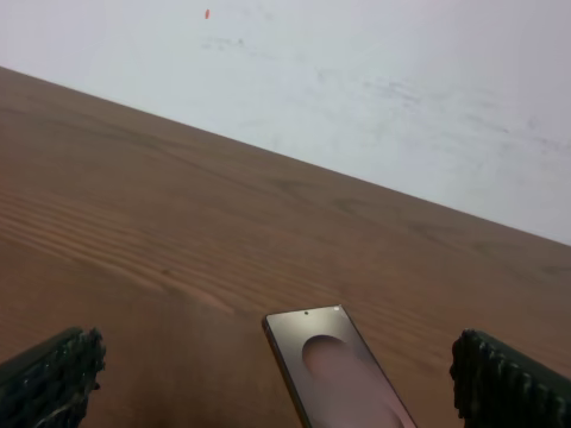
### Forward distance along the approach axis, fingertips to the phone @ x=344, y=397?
About 11.4 centimetres, forward only.

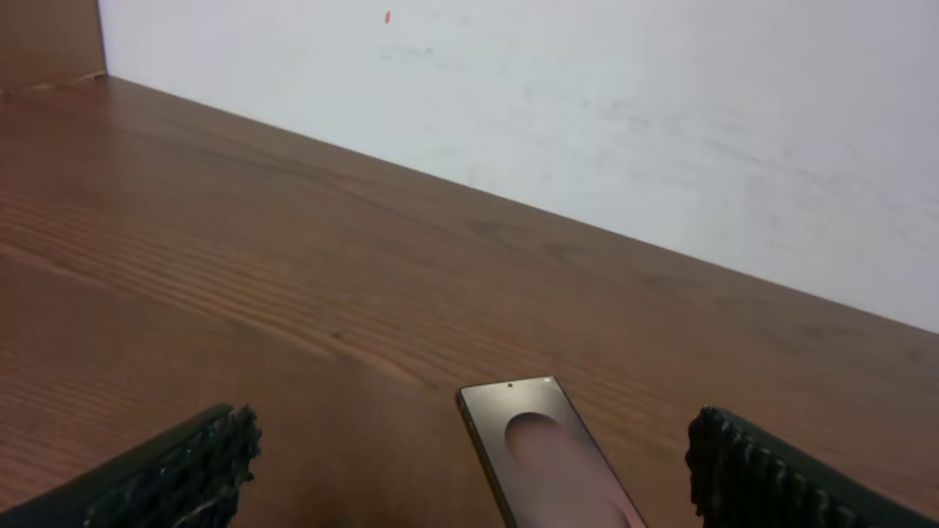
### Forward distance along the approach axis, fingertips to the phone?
About 11.6 centimetres, forward only.

